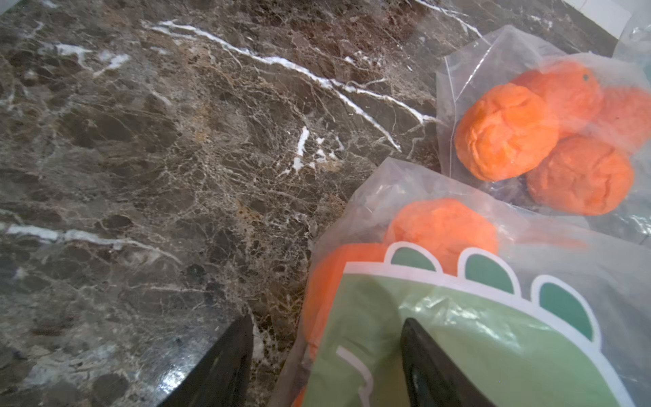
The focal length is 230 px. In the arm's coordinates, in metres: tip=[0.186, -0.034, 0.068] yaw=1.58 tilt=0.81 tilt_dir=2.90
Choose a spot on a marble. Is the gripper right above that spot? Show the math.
Marble: pixel (176, 176)
Spot straight below the gripper: (299, 312)
Error right in the picture ≈ -0.089 m
Error up in the picture ≈ 0.084 m
Picture right, in the arm's axes = (cos(yaw), sin(yaw)) = (cos(1.58), sin(1.58)) = (-0.009, 1.000)
Picture up, in the arm's axes = (-sin(yaw), cos(yaw)) = (-1.000, -0.009)
Move = error right × picture right + error up × picture up = -0.089 × (-0.009, 1.000) + 0.084 × (-1.000, -0.009) = (-0.083, -0.090) m
Goal = tip + move = (0.186, -0.034) + (-0.083, -0.090) = (0.103, -0.124) m
Length of the move = √((-0.083)² + (-0.090)²) = 0.122 m
Lined up (within 0.02 m)? 0.122 ≥ 0.02, so no
